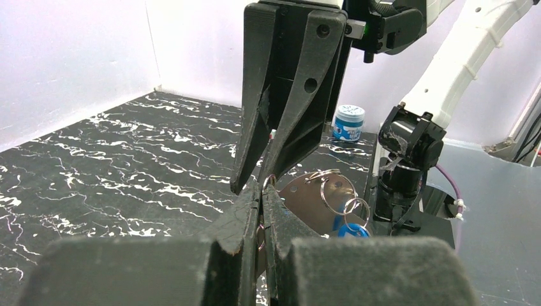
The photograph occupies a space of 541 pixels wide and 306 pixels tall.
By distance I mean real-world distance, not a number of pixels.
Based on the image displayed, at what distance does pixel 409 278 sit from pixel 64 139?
0.751m

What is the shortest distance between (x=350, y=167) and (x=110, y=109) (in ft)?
2.170

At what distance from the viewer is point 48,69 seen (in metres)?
0.617

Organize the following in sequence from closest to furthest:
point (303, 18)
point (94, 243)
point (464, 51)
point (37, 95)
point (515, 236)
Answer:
point (94, 243), point (303, 18), point (464, 51), point (515, 236), point (37, 95)

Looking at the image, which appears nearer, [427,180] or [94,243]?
[94,243]

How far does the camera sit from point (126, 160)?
55.0 centimetres

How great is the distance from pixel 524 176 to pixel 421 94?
361mm

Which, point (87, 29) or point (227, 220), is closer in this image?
point (227, 220)

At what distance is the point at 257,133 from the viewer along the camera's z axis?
0.186 metres

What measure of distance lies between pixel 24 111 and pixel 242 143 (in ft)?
2.161

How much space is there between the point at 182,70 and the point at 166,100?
0.400 ft

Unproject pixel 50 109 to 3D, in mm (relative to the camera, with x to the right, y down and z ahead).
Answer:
(-505, -109, 641)

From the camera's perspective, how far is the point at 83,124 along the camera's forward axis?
26.86 inches

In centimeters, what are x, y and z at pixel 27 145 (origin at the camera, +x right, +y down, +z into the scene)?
(-51.3, -2.2, 58.6)

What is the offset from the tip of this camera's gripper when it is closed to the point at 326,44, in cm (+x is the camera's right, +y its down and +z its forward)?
(3.8, -8.2, 1.0)

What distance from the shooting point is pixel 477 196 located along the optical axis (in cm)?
49.7

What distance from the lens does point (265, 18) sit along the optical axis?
0.169 meters

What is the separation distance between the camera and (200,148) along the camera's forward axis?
0.602 m

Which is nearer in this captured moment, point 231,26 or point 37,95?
point 37,95

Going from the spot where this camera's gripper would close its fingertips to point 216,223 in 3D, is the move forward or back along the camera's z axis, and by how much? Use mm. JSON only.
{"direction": "back", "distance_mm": 60}

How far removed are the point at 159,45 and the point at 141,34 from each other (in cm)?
6.3

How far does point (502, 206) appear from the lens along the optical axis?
0.476 meters

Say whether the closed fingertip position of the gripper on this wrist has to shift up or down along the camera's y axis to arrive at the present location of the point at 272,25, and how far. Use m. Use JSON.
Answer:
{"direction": "up", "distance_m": 0.098}

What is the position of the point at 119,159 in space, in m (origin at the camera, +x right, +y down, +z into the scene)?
(-0.293, 0.008, 0.552)

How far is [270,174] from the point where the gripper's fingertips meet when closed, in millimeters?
18

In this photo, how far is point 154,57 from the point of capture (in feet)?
2.948

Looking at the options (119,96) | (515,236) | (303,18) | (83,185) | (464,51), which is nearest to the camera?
(303,18)
